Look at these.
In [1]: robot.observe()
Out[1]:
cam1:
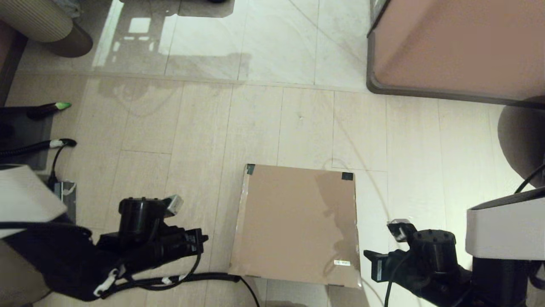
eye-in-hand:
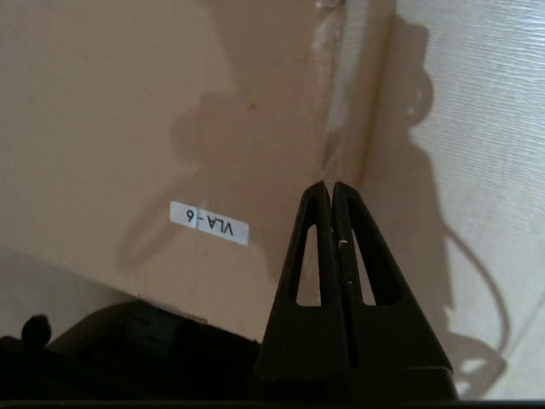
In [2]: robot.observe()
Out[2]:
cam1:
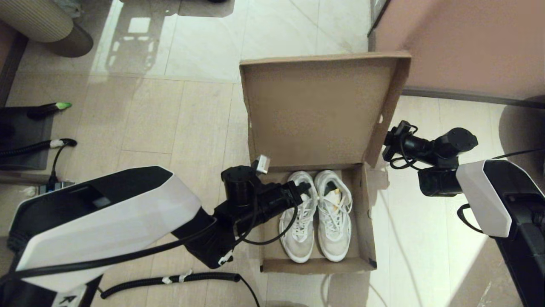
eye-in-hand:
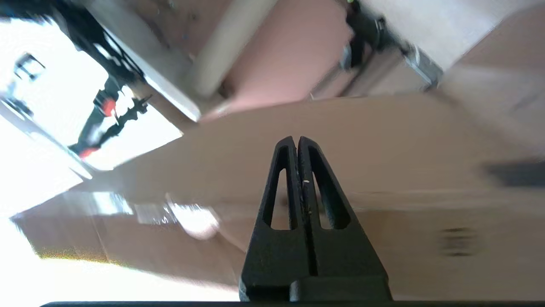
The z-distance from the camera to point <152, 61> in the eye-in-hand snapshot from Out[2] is 883 mm.
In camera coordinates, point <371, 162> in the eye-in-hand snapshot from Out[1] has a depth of 305 mm.
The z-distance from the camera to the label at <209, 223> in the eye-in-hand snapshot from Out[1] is 158 mm.
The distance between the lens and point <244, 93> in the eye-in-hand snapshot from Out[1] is 137 mm.
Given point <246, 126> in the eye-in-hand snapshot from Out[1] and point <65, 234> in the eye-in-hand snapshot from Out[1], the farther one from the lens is point <65, 234> in the eye-in-hand snapshot from Out[1].
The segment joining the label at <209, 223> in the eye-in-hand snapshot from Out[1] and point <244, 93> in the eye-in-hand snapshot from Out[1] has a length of 56 mm.
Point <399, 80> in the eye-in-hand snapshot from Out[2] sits 1209 mm from the camera.
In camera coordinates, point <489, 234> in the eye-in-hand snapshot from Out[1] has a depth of 293 mm.
